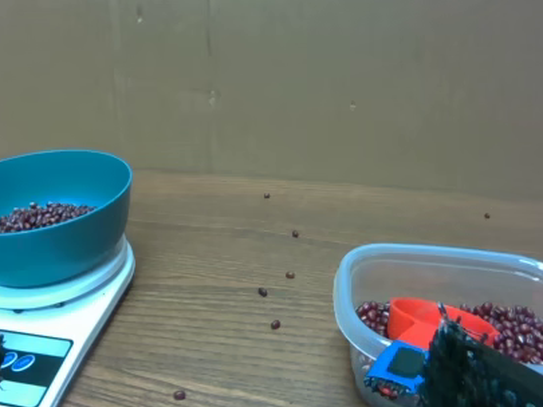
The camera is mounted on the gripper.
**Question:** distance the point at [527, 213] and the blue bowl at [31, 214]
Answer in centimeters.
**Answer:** They're about 56.4 centimeters apart.

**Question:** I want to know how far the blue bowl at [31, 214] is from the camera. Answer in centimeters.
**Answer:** I'd estimate 39.7 centimeters.

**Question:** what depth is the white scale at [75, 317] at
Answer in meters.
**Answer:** The depth is 0.328 meters.

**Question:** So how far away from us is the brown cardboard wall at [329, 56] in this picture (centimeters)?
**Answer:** Estimated at 55.8 centimeters.

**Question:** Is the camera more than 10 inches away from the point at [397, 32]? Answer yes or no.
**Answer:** Yes

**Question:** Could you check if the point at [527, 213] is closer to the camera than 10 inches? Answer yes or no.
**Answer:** No

